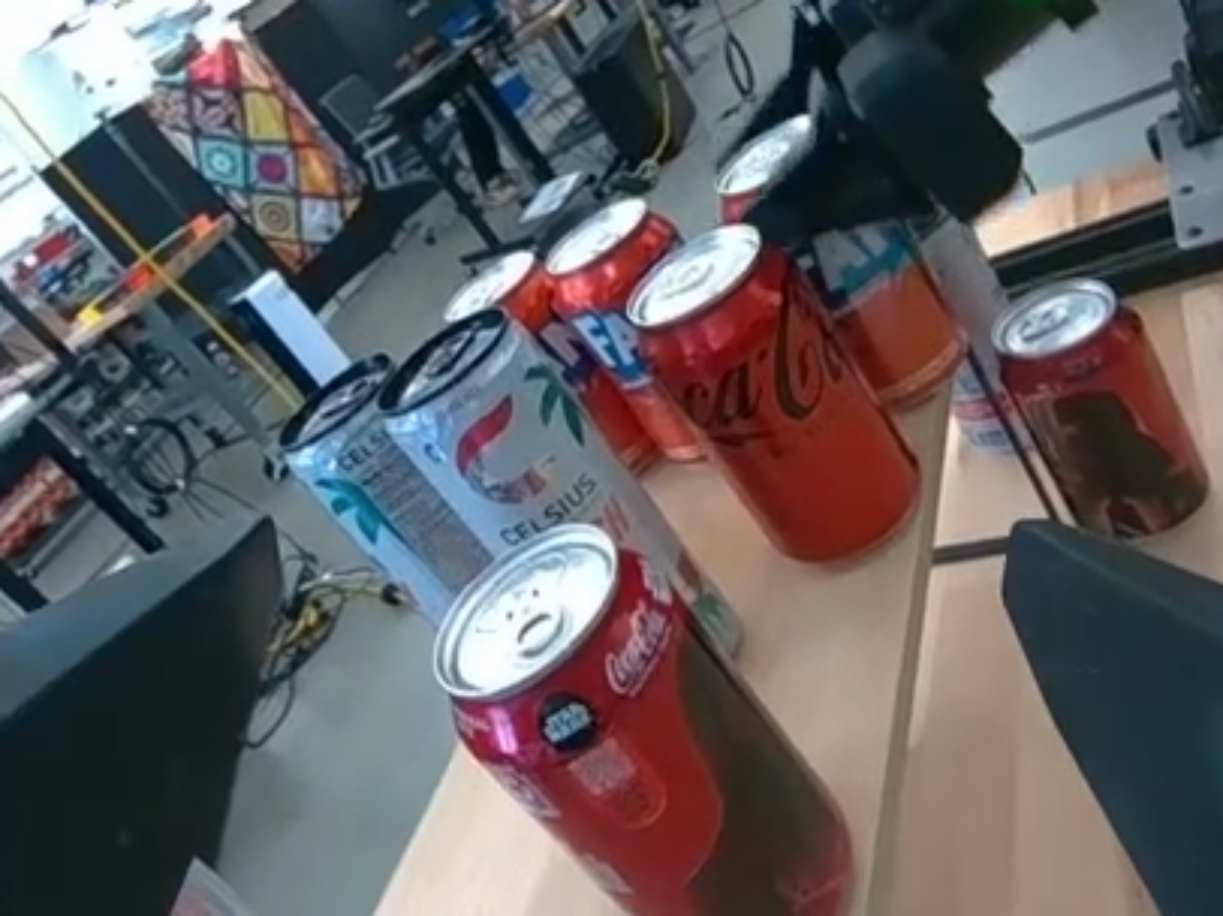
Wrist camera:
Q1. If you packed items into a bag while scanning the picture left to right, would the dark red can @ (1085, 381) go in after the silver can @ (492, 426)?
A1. Yes.

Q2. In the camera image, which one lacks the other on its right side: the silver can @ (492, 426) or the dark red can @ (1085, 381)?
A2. The dark red can.

